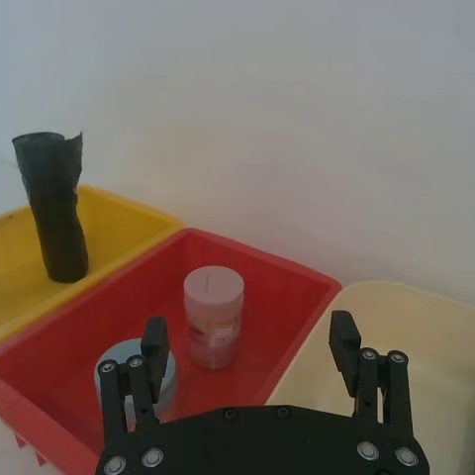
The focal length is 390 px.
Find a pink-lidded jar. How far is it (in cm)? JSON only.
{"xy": [214, 287], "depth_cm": 32.6}
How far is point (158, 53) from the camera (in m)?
0.45
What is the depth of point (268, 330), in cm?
38.9
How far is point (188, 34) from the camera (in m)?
0.42
